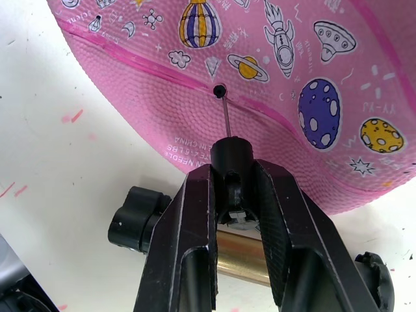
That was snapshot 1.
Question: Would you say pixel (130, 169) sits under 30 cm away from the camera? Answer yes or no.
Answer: Yes.

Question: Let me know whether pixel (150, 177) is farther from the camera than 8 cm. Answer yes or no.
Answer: Yes.

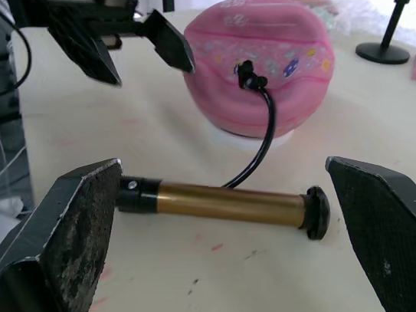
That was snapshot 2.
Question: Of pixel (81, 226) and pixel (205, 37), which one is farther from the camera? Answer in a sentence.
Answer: Depth comparison of pixel (205, 37) and pixel (81, 226): the farther is pixel (205, 37).

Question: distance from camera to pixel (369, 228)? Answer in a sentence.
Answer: In this image, the depth of pixel (369, 228) is roughly 8 cm.

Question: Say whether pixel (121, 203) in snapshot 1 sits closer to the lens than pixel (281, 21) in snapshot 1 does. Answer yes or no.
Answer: No.

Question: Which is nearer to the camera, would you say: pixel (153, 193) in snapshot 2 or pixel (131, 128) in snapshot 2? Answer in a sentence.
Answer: Depth-wise, of pixel (153, 193) in snapshot 2 and pixel (131, 128) in snapshot 2, the nearer is pixel (153, 193) in snapshot 2.

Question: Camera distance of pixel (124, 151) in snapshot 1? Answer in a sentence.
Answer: Looking through the camera, pixel (124, 151) in snapshot 1 is about 21 cm away.

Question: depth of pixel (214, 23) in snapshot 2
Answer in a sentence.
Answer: Seen from the camera, pixel (214, 23) in snapshot 2 lies at a depth of 35 cm.

